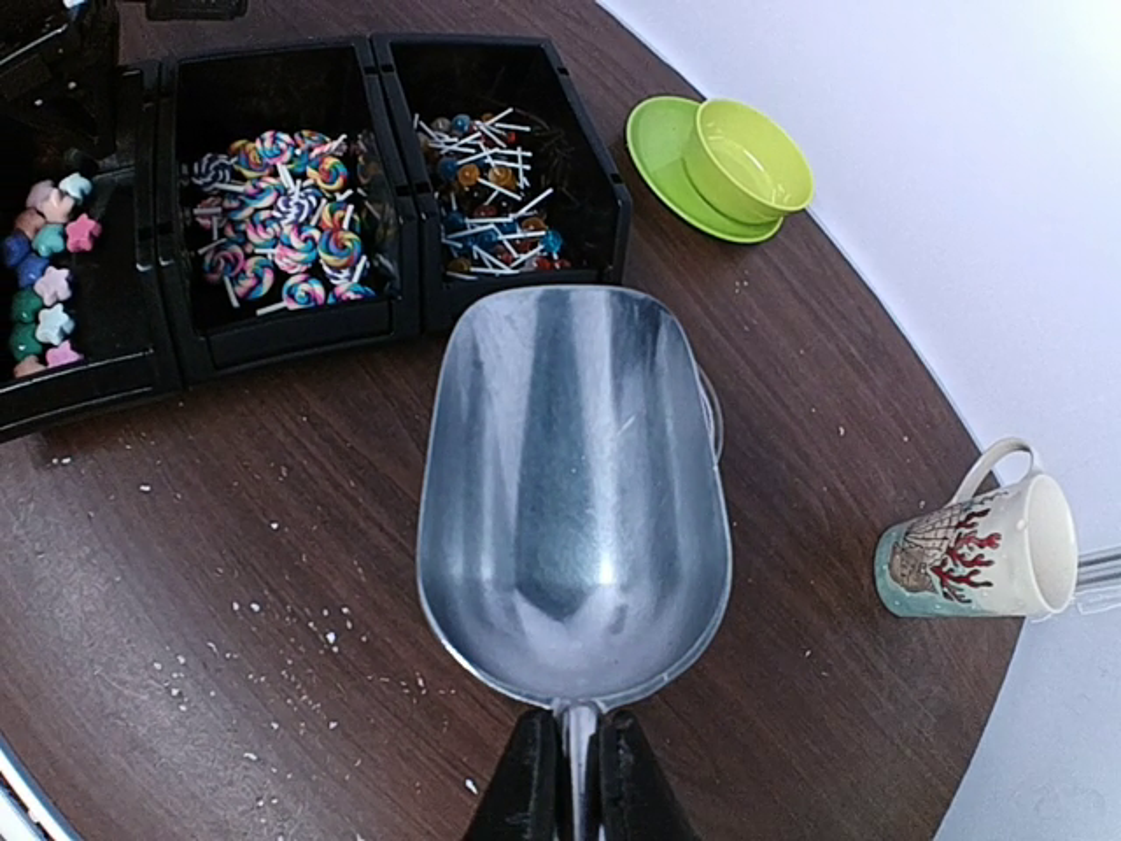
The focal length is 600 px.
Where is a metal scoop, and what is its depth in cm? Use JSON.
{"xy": [573, 552], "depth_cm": 11.8}
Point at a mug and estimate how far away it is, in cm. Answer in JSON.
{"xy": [994, 552], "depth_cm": 29.9}
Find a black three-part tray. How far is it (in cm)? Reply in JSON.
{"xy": [158, 333], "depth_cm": 21.9}
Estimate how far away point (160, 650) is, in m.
0.224
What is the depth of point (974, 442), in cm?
50.9
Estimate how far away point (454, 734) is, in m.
0.266
